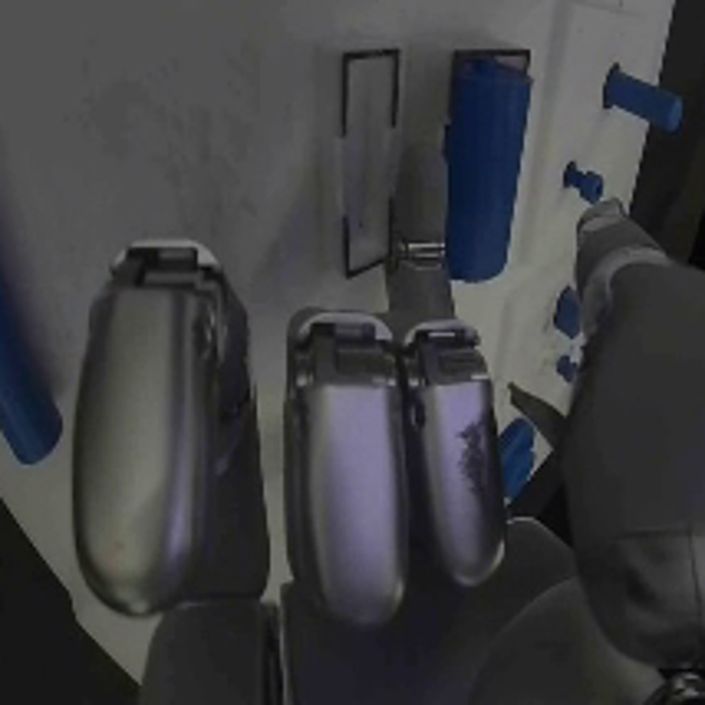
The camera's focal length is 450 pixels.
the surface at x=683, y=31 observed depth (centimeters) = 23.9
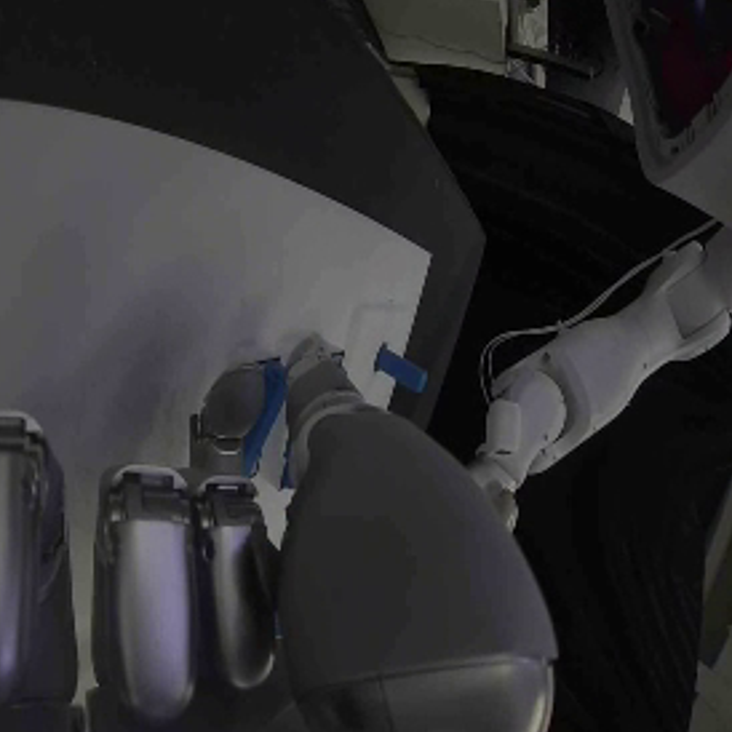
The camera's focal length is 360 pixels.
the surface at x=573, y=220 observed depth (centimeters) = 132.0
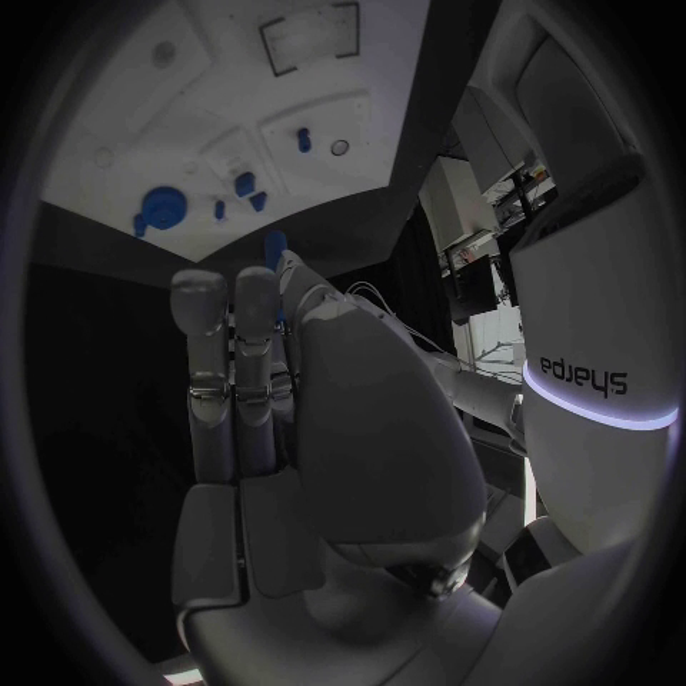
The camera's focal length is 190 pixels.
the surface at x=446, y=182 observed depth (centimeters) = 109.6
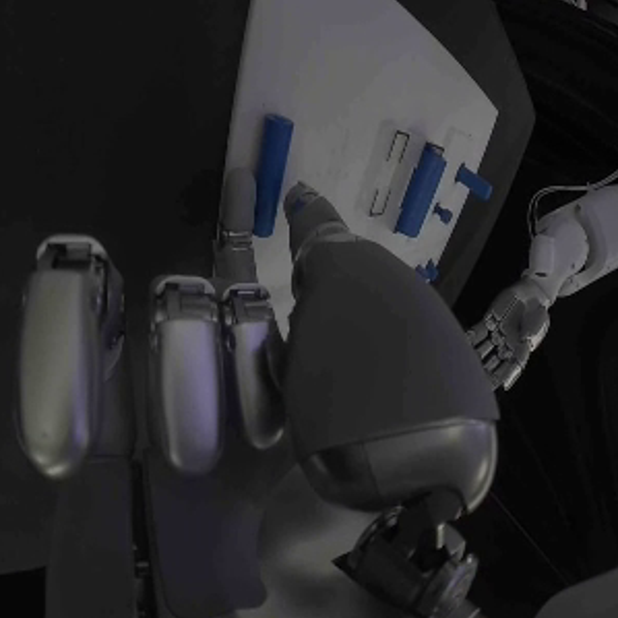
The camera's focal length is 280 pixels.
the surface at x=135, y=358 observed depth (centimeters) = 16.1
